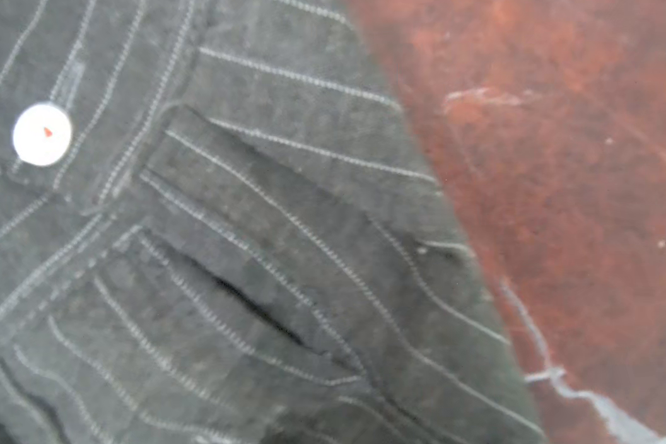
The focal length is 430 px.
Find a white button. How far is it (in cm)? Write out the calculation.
Position in the image: (43, 123)
Opposite edges: (14, 127), (70, 141)
Span in the image = sqrt((70 - 14)^2 + (141 - 127)^2) = 58 px
Real span: about 1.3 cm
Distance from the camera = focal length * real span / span in the image = 430 * 1.3 / 58 = 9.6 cm
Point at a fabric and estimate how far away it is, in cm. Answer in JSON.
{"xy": [182, 294], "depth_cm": 9.2}
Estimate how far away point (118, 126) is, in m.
0.092
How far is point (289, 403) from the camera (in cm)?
9.1
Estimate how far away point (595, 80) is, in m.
0.090
